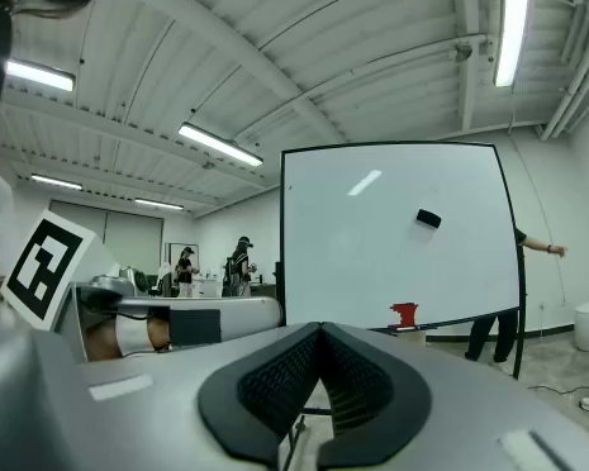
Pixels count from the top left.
Please estimate how far the eraser at <430, 220> lies from the spot at pixel <378, 285>. Use a full sentence.
=> As the crow flies, the eraser at <430, 220> to the spot at pixel <378, 285> is 35 cm.
Please estimate how far the spot at pixel <194, 175> lies from the spot at pixel <446, 118>. Use a full sentence.
=> As the crow flies, the spot at pixel <194, 175> to the spot at pixel <446, 118> is 435 cm.
Please estimate how far the spot at pixel <418, 79> lies from the spot at pixel <332, 70>. Use a full sentence.
=> As the crow flies, the spot at pixel <418, 79> to the spot at pixel <332, 70> is 87 cm.
Please estimate how far the spot at pixel <487, 355> lies from the spot at pixel <283, 232>. Use a full sentence.
=> As the crow flies, the spot at pixel <487, 355> to the spot at pixel <283, 232> is 225 cm.
Give me the range from the camera to the eraser at <430, 220>. Use a full sentence.
=> From the viewpoint of this photo, the eraser at <430, 220> is 67 cm away.
What distance separates the spot at pixel <332, 70> from the camera? Use a full sentence.
=> Seen from the camera, the spot at pixel <332, 70> lies at a depth of 143 cm.
Need depth of the spot at pixel <418, 79> from the camera. Use a full sentence.
=> The spot at pixel <418, 79> sits 132 cm from the camera.
Depth of the spot at pixel <194, 175> from the viewer? Use a full sentence.
=> The spot at pixel <194, 175> sits 363 cm from the camera.
